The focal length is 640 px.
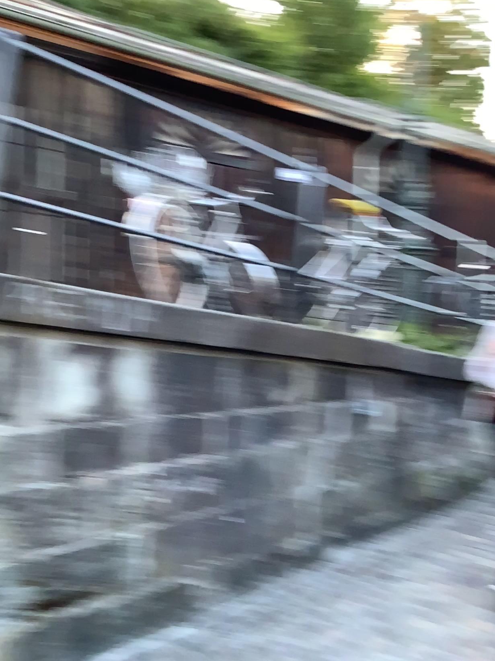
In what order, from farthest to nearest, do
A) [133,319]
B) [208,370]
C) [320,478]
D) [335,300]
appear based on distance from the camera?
[335,300], [320,478], [208,370], [133,319]

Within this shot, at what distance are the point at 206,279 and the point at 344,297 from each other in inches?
43.5

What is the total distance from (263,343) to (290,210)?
0.90 metres

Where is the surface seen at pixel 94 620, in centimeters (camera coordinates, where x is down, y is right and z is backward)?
(124, -66, -272)

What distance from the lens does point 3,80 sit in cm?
256

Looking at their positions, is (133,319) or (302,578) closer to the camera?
(133,319)

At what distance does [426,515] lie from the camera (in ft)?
14.6

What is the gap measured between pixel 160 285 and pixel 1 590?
6.31 ft

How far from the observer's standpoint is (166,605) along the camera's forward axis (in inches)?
118

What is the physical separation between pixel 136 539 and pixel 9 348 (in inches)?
41.3

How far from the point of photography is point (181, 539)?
10.1 ft

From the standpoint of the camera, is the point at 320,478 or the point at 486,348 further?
the point at 320,478

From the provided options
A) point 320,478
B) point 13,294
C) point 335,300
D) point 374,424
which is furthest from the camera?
point 335,300

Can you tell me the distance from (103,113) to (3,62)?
0.71 meters

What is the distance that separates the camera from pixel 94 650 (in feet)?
8.93

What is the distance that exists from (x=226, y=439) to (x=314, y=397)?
0.74 metres

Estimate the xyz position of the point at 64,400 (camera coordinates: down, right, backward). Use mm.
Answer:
(286, -751, -2623)

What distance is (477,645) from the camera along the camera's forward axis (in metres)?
2.82

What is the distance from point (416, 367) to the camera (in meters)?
4.40

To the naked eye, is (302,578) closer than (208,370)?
No

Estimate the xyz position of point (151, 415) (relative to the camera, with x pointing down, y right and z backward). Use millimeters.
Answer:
(390, -441, -2941)

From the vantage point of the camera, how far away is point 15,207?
2685 millimetres

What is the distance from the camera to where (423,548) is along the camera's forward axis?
12.9 ft
